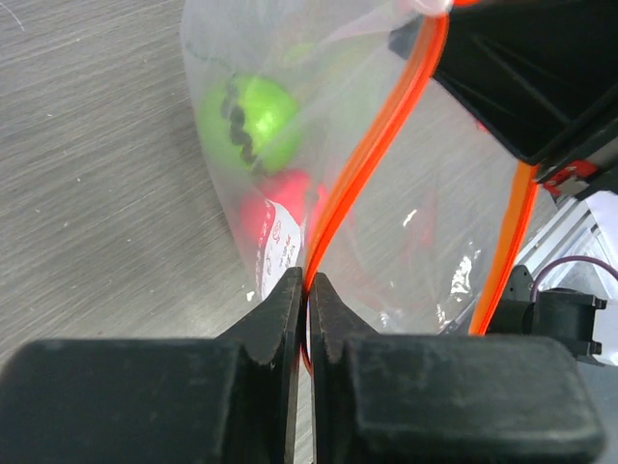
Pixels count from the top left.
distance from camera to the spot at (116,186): 360 millimeters.
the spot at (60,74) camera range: 349 millimeters.
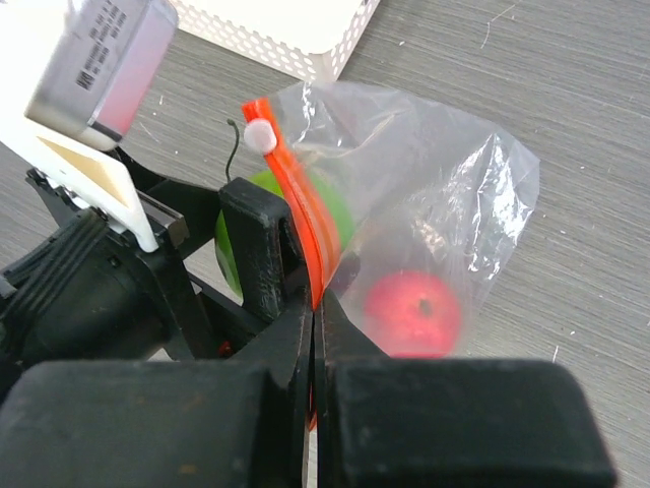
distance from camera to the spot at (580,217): 364 millimeters.
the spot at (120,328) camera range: 131 millimeters.
